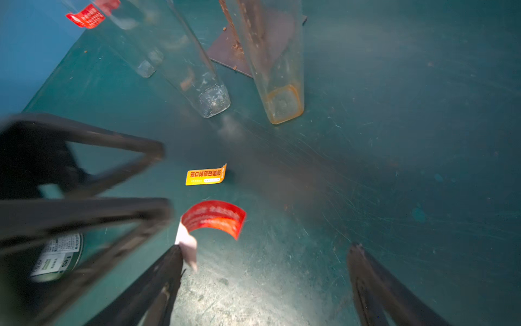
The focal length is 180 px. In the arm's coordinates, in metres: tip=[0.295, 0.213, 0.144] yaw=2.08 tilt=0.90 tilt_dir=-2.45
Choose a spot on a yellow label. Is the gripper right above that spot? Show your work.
Yellow label: pixel (210, 175)
Where the gripper would land: (286, 248)
Error right in the image ≈ -0.106 m
Error up in the image ≈ 0.088 m
Image right, in the arm's axes = (cos(yaw), sin(yaw)) = (cos(2.08), sin(2.08)) = (-0.487, 0.873)
Image up, in the arm's axes = (-sin(yaw), cos(yaw)) = (-0.873, -0.487)
Move = error right * image right + error up * image up = -0.106 * (-0.487, 0.873) + 0.088 * (-0.873, -0.487) = (-0.025, -0.135) m
Target = tip + move = (0.295, 0.213) + (-0.025, -0.135) = (0.270, 0.078) m
Distance to move = sqrt((-0.025)^2 + (-0.135)^2) = 0.137 m
Lined up (within 0.02 m)? 0.137 >= 0.02, so no
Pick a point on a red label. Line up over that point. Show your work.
Red label: pixel (89, 17)
Where the gripper would land: (286, 248)
Error right in the image ≈ -0.265 m
Error up in the image ≈ 0.286 m
Image right, in the arm's axes = (cos(yaw), sin(yaw)) = (cos(2.08), sin(2.08)) = (-0.487, 0.873)
Image up, in the arm's axes = (-sin(yaw), cos(yaw)) = (-0.873, -0.487)
Move = error right * image right + error up * image up = -0.265 * (-0.487, 0.873) + 0.286 * (-0.873, -0.487) = (-0.121, -0.371) m
Target = tip + move = (0.295, 0.213) + (-0.121, -0.371) = (0.174, -0.158) m
Distance to move = sqrt((-0.121)^2 + (-0.371)^2) = 0.390 m
Lined up before moving (within 0.02 m)? 0.390 >= 0.02, so no
